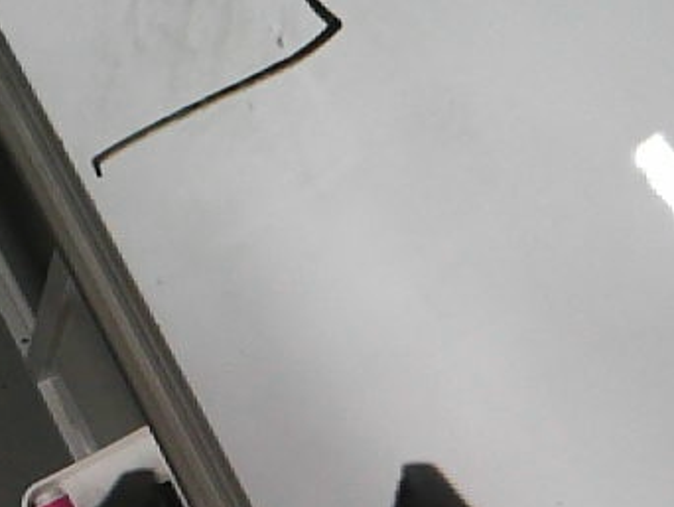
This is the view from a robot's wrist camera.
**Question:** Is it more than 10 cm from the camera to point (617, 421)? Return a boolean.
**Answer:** true

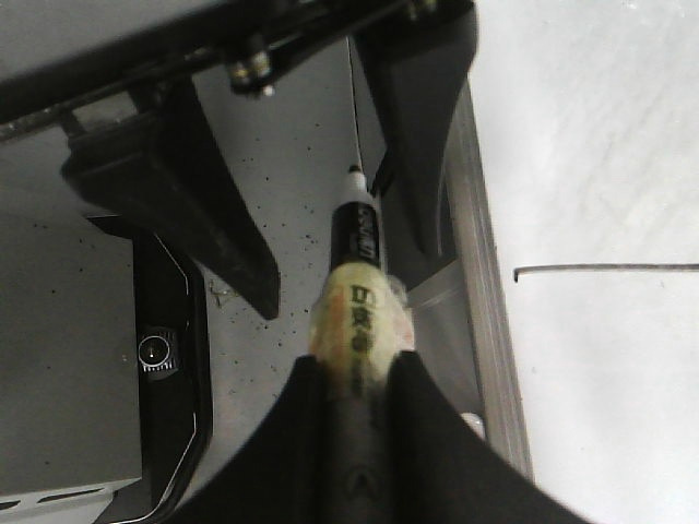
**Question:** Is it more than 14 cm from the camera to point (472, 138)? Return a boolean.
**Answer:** true

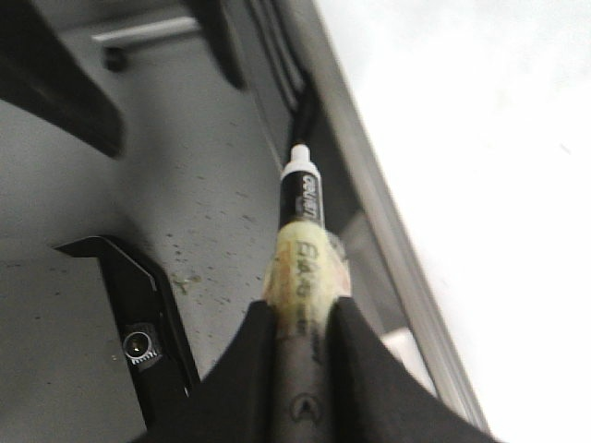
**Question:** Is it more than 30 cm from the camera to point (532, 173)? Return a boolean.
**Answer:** false

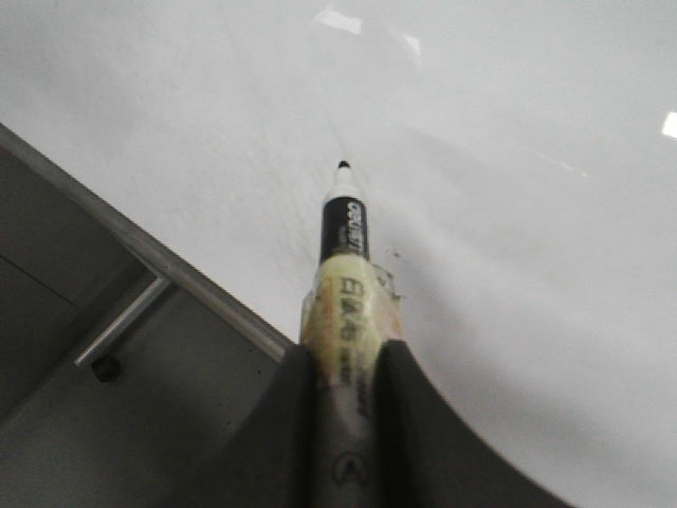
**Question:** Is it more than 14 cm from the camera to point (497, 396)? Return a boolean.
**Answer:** true

